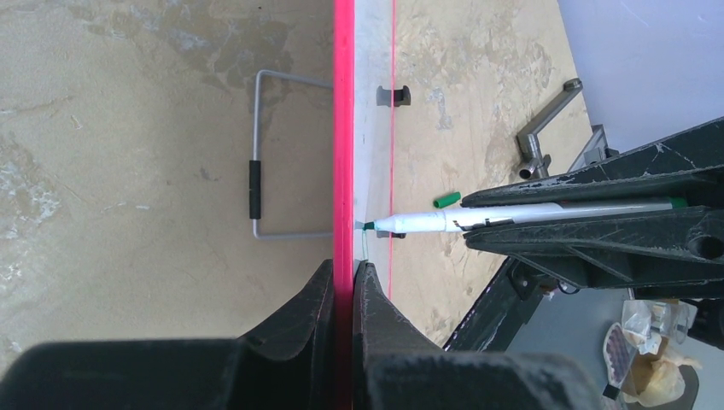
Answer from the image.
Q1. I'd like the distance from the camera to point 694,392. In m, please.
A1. 1.351

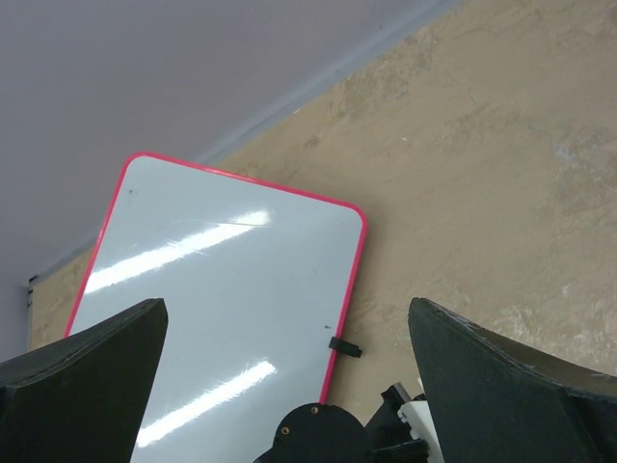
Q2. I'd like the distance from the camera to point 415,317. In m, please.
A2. 0.139

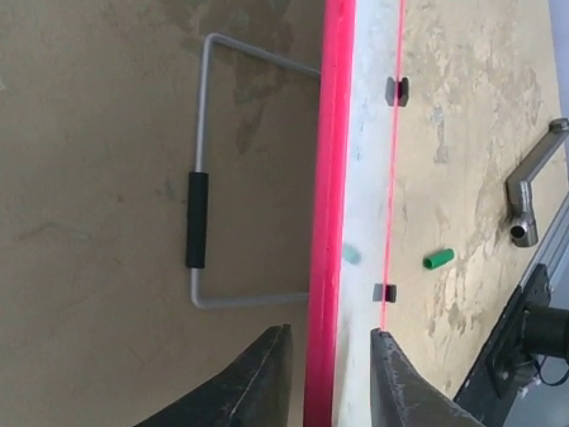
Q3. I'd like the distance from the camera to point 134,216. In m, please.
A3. 0.288

